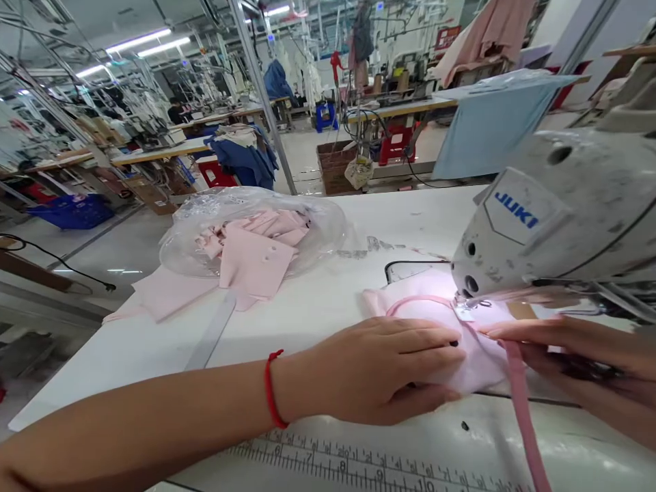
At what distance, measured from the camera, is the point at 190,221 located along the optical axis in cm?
32.0

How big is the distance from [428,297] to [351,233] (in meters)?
0.170

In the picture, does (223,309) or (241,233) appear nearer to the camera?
(223,309)

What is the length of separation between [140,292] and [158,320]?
0.085 m

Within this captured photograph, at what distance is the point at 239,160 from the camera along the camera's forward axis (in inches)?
55.02

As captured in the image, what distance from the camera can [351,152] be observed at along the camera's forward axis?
5.351 feet

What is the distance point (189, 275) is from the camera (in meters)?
0.313

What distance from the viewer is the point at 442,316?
251mm

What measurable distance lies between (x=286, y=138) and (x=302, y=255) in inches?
165.08

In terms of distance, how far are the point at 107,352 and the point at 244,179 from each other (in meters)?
1.685

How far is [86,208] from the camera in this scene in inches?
89.97

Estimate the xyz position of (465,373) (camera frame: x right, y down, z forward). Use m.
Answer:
(0.118, 0.149, 0.206)

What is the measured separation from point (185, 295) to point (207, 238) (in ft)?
0.383

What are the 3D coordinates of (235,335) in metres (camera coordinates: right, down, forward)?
(-0.111, 0.143, 0.243)

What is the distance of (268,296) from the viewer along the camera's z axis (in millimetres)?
282

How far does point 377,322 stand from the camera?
21.9cm

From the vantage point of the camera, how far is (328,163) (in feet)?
5.480

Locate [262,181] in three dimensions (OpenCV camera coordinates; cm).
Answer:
(-50.2, -65.5, 157.7)

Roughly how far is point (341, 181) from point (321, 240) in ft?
5.378
